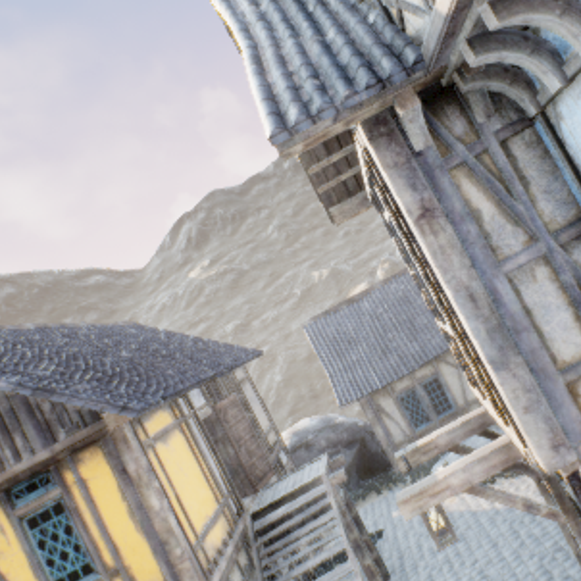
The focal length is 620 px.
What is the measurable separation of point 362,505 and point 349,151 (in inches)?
586

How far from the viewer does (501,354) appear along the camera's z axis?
4.45m

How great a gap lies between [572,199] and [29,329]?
13.5 metres

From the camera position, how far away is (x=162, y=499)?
9945mm

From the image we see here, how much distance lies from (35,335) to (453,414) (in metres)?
12.9

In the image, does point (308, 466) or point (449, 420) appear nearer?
point (308, 466)

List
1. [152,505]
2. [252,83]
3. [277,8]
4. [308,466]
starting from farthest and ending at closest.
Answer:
[308,466]
[152,505]
[277,8]
[252,83]

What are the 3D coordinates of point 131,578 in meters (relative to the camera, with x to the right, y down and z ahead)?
(-2.21, 4.16, 9.78)

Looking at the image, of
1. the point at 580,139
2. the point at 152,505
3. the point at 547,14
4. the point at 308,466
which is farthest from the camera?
the point at 308,466

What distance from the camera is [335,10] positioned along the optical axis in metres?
5.09

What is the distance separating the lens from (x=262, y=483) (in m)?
15.0

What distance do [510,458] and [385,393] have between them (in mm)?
15128

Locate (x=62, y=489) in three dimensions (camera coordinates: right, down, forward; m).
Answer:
(-3.24, 2.88, 9.88)

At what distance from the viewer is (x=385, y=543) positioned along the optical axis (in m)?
16.2

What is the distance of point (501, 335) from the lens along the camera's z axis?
444 centimetres

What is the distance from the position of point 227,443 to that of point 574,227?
11.7 meters

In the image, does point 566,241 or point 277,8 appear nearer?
point 566,241

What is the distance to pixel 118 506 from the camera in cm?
983

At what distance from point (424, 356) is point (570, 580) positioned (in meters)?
10.3

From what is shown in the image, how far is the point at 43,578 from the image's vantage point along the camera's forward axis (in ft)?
32.3

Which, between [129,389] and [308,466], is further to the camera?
[308,466]

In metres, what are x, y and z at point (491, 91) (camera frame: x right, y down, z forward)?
(1.54, -1.52, 4.40)

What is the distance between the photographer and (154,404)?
9637mm
